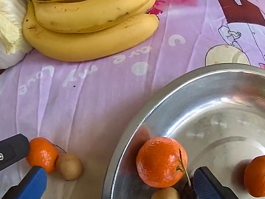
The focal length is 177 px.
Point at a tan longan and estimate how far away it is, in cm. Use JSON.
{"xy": [68, 166], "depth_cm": 14.8}
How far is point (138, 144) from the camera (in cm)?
13.8
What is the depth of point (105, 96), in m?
0.182
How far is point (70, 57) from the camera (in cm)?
19.8
